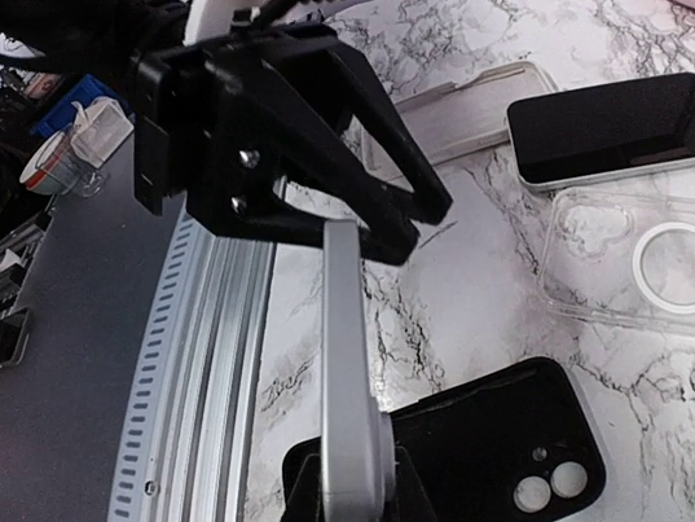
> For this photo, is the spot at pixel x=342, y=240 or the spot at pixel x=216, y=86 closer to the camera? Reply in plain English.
The spot at pixel x=342, y=240.
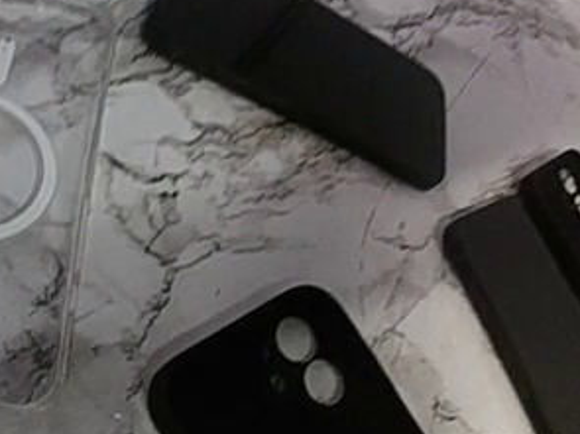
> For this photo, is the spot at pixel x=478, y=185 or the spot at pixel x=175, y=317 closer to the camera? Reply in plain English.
The spot at pixel x=175, y=317.
